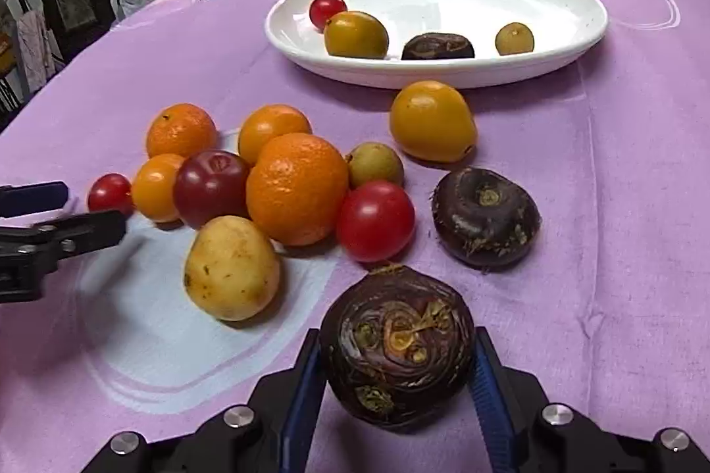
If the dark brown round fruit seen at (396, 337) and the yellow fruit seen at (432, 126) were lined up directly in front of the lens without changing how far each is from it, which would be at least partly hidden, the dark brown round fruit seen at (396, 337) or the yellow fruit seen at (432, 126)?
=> the yellow fruit
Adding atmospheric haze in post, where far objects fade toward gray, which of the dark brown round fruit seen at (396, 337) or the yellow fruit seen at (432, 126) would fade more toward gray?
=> the yellow fruit
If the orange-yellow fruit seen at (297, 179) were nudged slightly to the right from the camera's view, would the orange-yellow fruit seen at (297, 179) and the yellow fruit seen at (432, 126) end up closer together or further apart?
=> closer together
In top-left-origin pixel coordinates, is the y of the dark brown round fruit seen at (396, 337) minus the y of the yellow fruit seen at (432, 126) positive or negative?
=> positive
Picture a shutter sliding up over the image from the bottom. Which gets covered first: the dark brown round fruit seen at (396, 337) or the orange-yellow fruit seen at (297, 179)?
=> the dark brown round fruit
